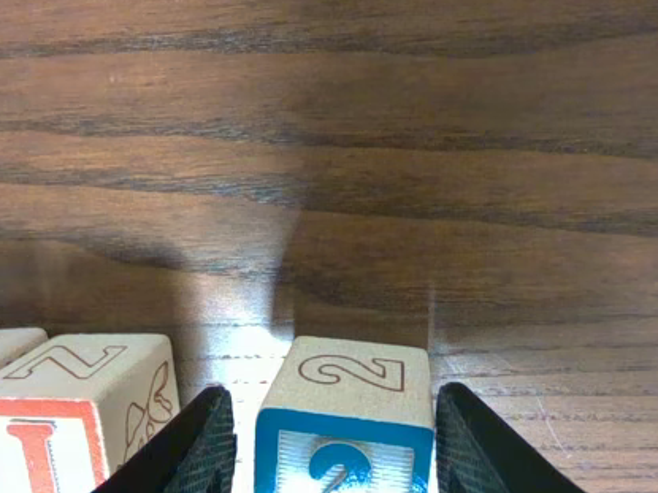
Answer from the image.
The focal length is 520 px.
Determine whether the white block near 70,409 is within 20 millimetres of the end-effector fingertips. No.
